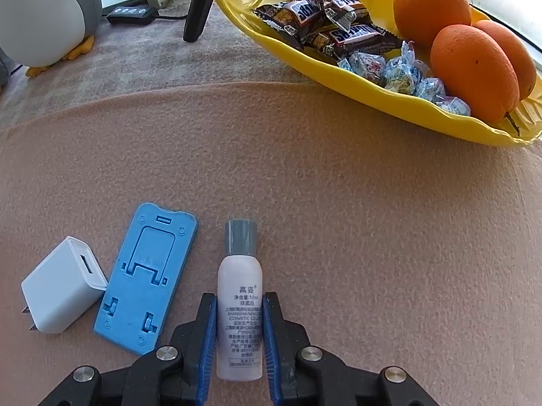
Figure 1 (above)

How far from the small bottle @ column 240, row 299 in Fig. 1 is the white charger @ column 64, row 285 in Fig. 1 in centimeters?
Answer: 9.0
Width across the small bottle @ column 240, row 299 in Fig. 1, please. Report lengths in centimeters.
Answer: 1.8
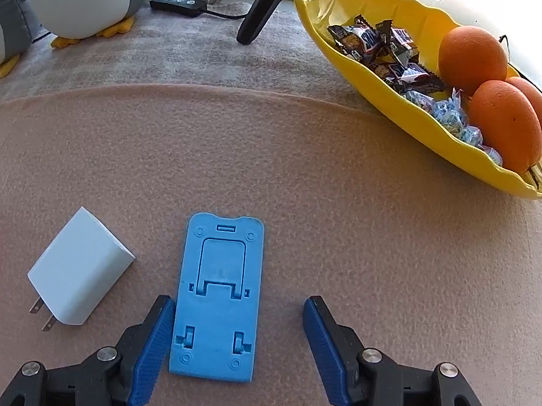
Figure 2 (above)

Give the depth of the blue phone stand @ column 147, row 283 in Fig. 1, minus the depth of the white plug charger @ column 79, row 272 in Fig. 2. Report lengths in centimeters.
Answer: 2.4
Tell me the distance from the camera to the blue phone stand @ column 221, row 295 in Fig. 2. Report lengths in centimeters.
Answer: 11.8
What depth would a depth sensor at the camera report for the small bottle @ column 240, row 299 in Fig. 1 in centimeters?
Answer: 10.9
